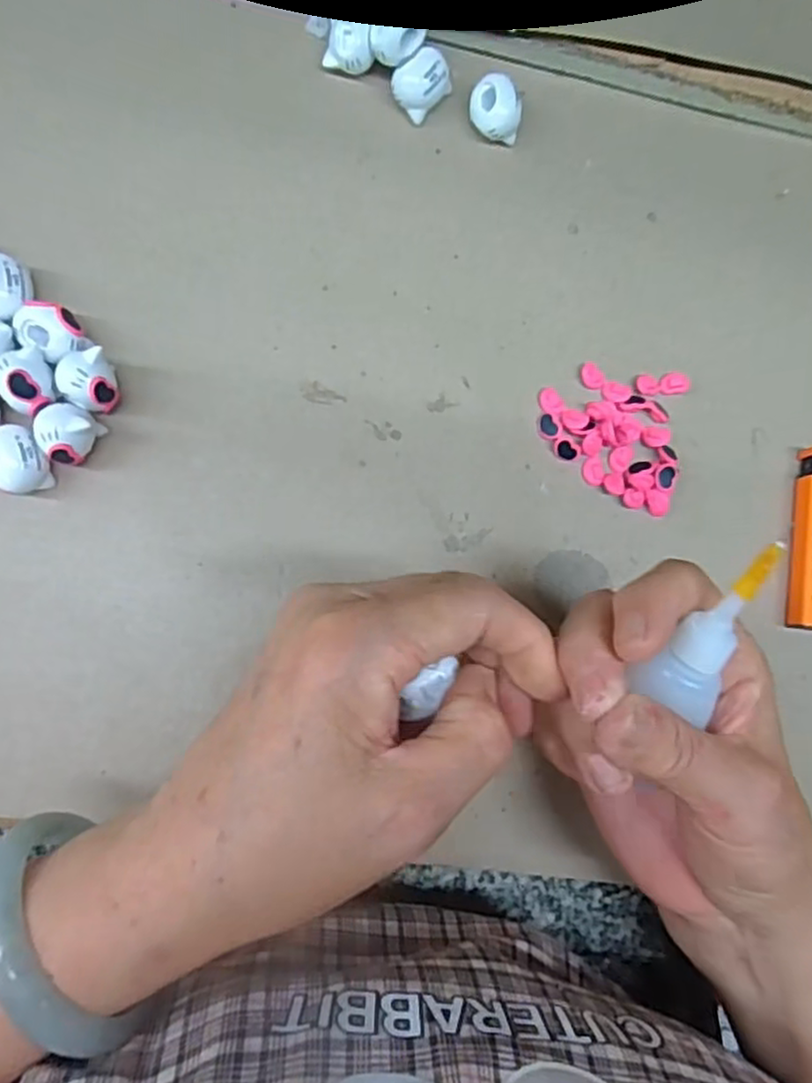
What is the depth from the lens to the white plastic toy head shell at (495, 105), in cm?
30.6
